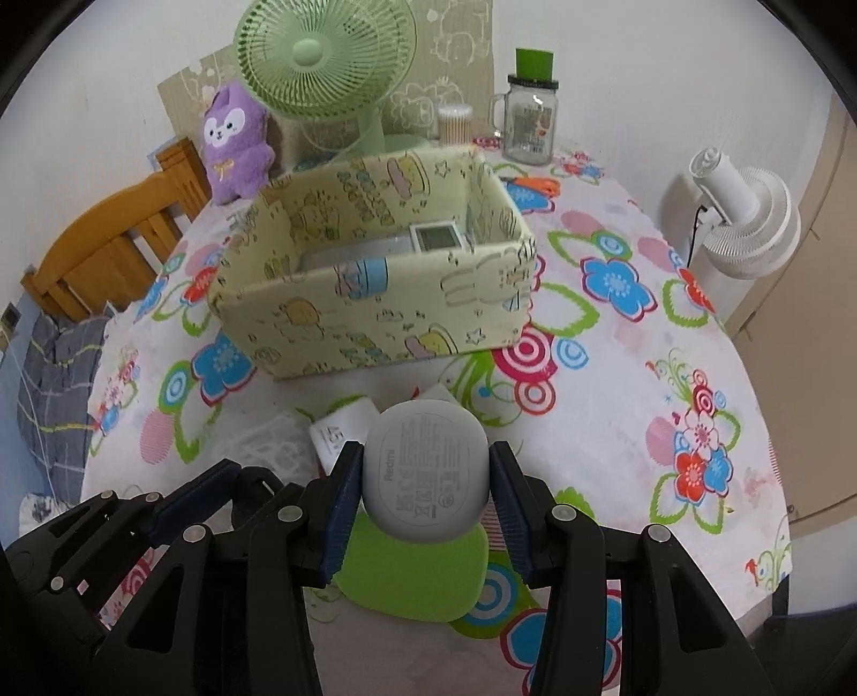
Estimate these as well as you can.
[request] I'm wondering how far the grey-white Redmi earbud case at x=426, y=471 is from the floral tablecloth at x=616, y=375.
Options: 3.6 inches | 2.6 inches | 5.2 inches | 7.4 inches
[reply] 7.4 inches
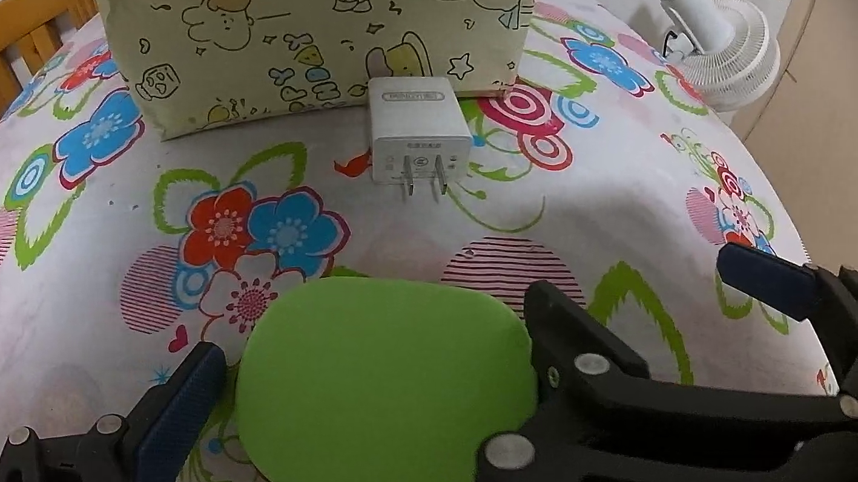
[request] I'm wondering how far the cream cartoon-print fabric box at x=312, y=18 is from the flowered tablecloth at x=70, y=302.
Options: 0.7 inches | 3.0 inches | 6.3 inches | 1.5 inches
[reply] 6.3 inches
